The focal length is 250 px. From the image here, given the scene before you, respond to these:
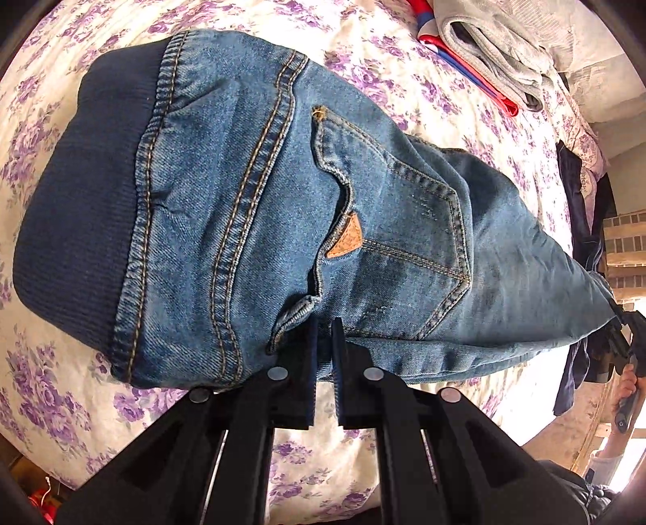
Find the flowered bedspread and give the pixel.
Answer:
(49, 396)

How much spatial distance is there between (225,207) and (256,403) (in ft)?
0.214

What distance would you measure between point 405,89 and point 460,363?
23.2cm

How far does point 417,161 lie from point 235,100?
10.4 cm

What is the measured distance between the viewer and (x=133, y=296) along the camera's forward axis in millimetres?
71

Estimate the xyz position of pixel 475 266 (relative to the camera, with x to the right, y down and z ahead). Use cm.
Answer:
(11.5, 0.1, 15.9)

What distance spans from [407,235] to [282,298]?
7.7 cm

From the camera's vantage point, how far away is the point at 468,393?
6.89 inches

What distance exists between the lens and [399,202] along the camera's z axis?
0.127 metres

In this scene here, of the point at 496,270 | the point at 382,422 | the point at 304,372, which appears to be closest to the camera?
the point at 382,422

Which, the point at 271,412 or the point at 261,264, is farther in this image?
the point at 261,264

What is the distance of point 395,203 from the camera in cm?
12.6

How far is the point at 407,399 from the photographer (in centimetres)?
6.4

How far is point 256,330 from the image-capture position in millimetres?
95

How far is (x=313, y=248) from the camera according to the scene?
102 millimetres

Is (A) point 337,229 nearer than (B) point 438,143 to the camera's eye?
Yes

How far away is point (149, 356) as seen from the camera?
2.82 inches

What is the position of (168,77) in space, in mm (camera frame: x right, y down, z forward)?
(-60, -74, 62)
